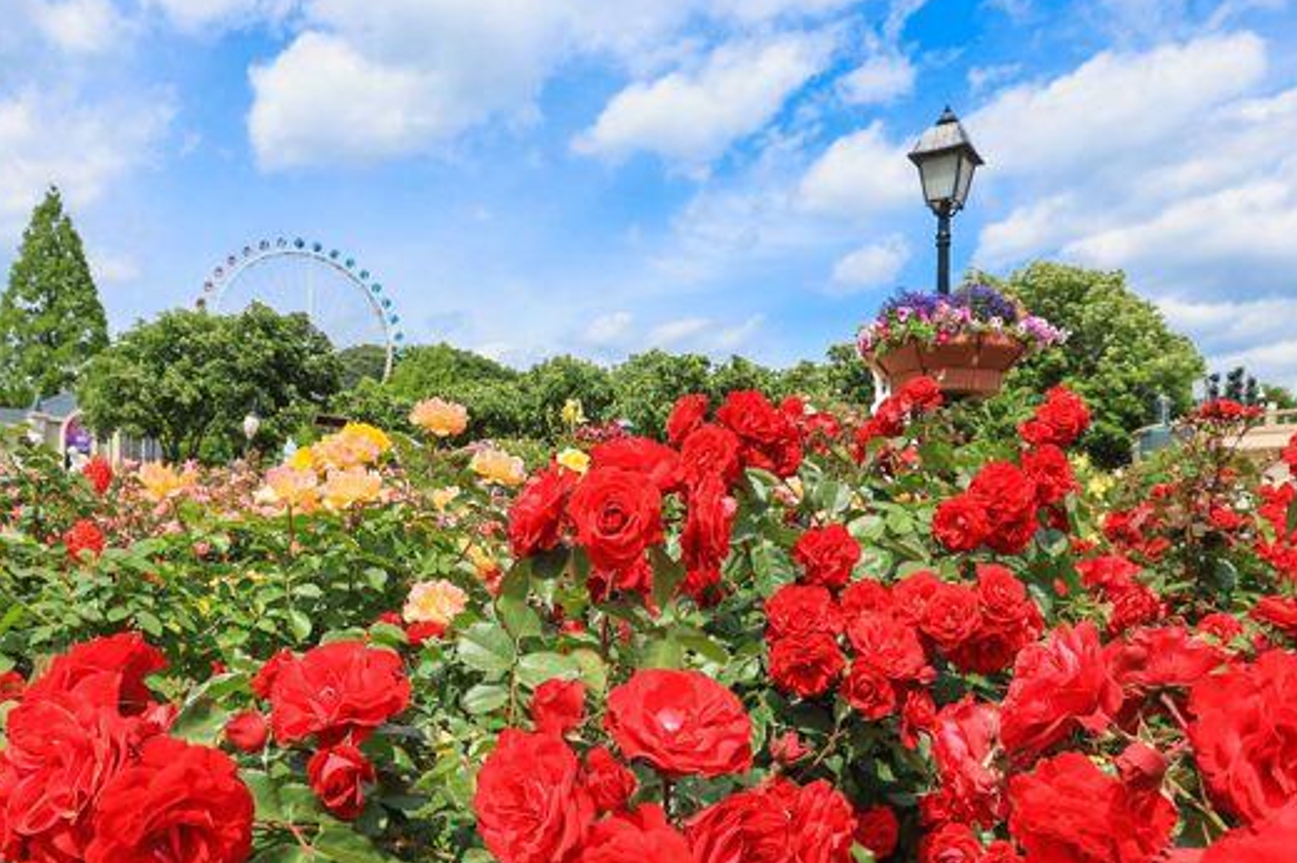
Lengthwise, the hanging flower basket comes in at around 0.80 metres.
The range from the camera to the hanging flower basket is 4.26 metres.
